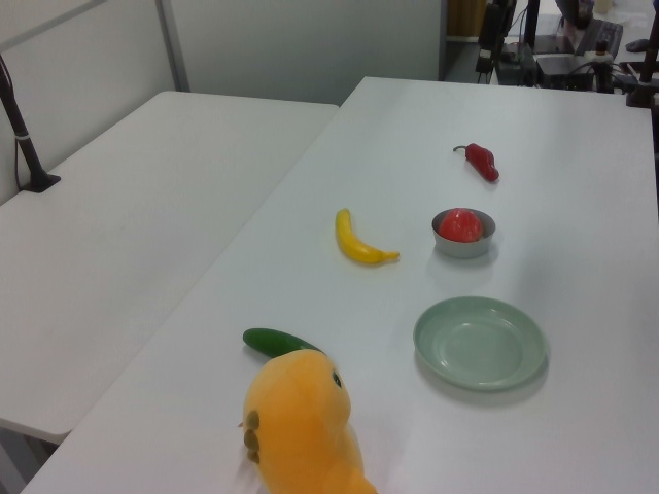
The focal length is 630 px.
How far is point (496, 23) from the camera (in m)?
0.936
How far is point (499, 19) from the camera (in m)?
0.932
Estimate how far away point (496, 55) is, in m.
1.066
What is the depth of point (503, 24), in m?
0.969
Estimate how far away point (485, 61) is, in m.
0.981
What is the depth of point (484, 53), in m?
0.976
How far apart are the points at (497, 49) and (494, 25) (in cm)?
12.9
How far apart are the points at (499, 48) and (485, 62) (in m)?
0.100
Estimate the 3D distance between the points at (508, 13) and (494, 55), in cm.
10.3
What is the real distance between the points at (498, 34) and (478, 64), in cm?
5.2
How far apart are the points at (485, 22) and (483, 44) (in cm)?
3.3
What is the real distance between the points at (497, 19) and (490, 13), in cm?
1.3
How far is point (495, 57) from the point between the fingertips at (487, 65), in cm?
4.4
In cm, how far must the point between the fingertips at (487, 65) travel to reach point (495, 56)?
4.4
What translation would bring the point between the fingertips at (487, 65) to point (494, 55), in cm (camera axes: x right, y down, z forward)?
2.0, -2.6, 3.0
